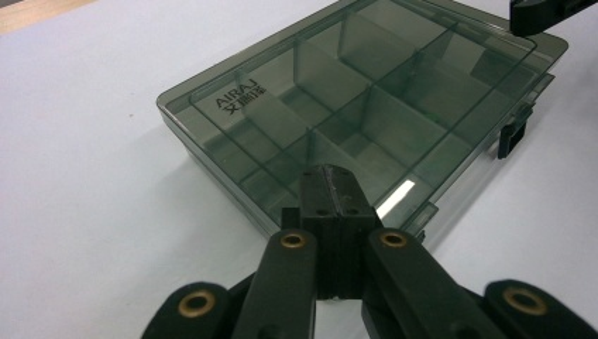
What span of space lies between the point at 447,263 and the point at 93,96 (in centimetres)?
26.2

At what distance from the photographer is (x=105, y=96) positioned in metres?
0.227

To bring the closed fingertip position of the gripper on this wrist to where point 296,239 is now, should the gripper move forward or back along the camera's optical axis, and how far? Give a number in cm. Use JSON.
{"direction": "back", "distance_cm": 3.9}

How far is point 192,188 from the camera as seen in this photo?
7.26 inches

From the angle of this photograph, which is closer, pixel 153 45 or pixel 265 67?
pixel 265 67

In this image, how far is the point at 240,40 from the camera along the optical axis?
266 mm

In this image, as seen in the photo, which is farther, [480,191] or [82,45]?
[82,45]

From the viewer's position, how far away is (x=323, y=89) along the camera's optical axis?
0.210 metres

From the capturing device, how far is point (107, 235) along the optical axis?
167mm

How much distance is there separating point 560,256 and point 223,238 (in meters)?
0.183

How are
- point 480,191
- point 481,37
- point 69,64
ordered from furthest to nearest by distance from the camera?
point 69,64 → point 481,37 → point 480,191

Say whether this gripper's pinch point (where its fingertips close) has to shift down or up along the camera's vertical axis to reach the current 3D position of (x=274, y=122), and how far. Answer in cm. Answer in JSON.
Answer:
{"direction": "up", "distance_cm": 3.3}

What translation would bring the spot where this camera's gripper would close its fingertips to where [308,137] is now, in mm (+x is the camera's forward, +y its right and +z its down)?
(46, -5, -24)

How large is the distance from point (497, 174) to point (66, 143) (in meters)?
0.281

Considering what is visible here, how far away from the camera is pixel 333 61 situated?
18.5cm

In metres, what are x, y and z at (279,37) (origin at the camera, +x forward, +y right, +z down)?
(0.200, -0.013, -0.087)

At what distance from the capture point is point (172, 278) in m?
0.155

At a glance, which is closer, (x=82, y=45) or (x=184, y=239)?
(x=184, y=239)

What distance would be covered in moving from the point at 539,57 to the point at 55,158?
0.312 metres

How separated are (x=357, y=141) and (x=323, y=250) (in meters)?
0.132

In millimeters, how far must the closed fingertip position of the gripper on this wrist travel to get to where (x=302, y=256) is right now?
48

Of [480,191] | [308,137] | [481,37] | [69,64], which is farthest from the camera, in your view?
[69,64]

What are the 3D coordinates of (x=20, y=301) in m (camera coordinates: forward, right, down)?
(0.147, -0.135, 0.064)

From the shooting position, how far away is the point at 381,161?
0.195 meters

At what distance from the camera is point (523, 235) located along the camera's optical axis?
17.1cm

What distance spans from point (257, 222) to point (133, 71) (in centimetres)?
17.5

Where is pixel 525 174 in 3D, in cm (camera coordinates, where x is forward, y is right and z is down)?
(19.3, 14.4, 0.3)
